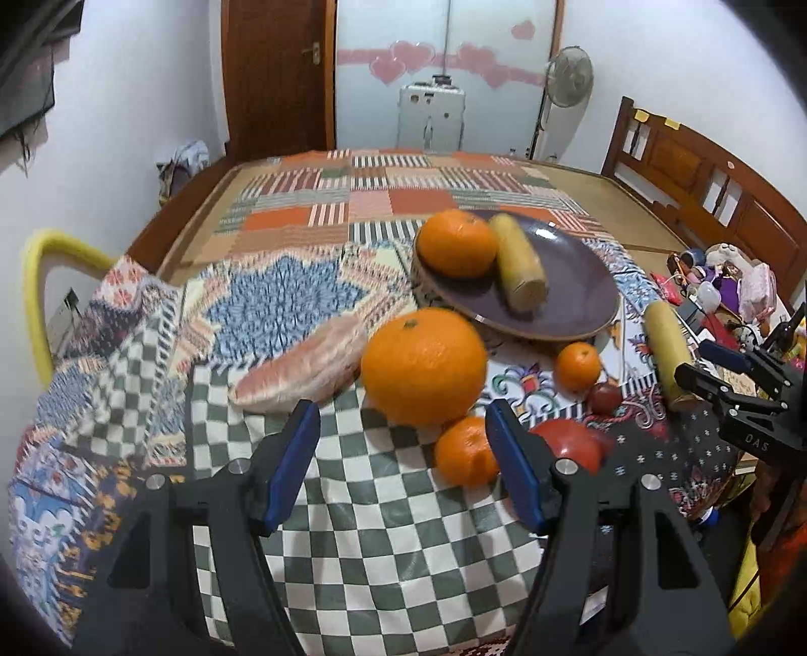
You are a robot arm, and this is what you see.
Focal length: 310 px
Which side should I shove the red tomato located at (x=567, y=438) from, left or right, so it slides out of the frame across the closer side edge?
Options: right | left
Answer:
left
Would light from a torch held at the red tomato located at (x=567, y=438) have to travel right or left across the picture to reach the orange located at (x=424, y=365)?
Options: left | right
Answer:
left
